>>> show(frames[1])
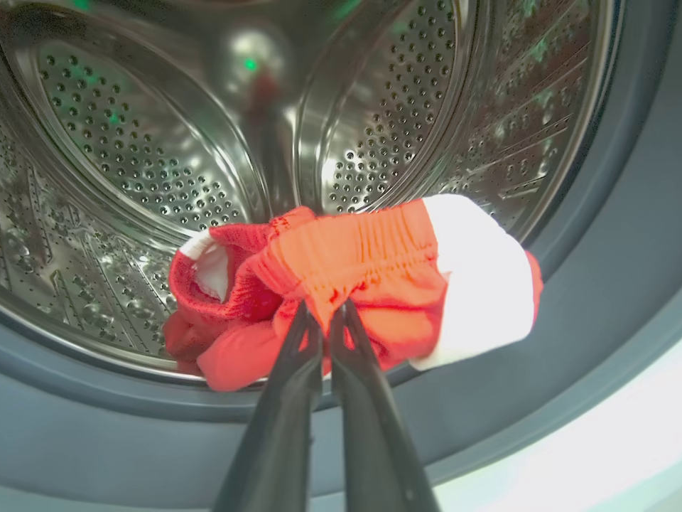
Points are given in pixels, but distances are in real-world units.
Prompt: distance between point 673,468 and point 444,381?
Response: 11.0 cm

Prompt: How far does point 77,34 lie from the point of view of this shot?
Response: 27.4 cm

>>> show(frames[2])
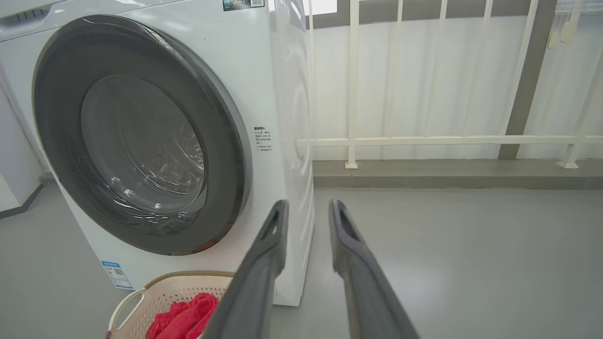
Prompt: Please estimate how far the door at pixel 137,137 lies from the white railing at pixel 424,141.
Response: 127.2 cm

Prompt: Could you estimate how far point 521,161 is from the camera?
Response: 127.9 cm

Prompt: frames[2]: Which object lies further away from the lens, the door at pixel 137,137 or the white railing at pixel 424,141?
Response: the white railing

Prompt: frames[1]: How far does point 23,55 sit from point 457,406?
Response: 41.0 cm

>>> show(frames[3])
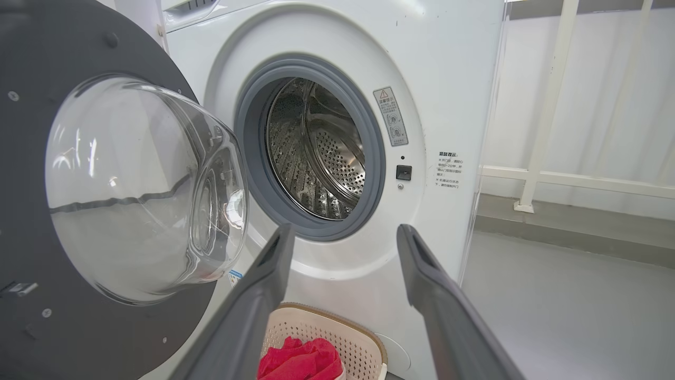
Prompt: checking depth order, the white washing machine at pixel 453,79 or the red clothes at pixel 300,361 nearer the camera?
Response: the white washing machine

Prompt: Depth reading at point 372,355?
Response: 47.5 cm

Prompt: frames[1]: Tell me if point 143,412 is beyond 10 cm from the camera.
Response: yep

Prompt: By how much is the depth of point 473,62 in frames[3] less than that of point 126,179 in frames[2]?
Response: 28.2 cm

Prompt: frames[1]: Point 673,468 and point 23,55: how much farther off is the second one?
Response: 10.3 cm

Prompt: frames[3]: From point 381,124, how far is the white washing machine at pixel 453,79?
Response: 11.0 cm

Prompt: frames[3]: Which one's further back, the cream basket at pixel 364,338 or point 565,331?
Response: point 565,331

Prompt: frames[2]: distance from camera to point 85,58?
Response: 38.8 cm

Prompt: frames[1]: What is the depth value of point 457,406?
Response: 16.0 cm

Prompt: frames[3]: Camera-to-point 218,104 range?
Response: 51.8 cm

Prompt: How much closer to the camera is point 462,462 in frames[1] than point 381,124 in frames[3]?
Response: 21.8 cm

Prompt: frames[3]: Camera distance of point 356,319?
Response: 50.9 cm

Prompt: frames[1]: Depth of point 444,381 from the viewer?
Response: 17.2 cm

